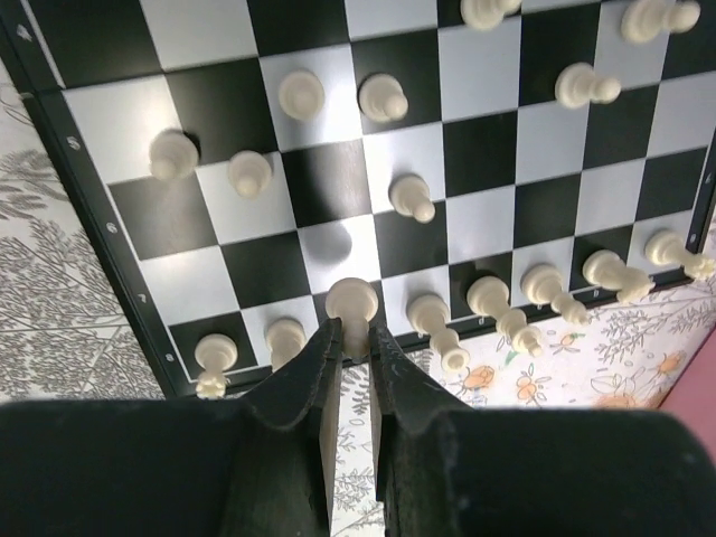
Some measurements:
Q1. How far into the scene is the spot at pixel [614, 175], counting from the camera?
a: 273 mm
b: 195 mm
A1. b: 195 mm

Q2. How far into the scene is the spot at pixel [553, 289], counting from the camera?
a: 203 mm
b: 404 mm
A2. a: 203 mm

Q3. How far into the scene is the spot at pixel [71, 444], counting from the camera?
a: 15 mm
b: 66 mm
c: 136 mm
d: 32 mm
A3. d: 32 mm

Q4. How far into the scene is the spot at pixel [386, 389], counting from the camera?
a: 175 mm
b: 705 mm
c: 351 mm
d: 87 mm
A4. d: 87 mm

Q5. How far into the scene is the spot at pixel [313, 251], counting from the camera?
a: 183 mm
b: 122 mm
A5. a: 183 mm

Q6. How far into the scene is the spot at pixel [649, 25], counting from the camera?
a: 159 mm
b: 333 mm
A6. a: 159 mm

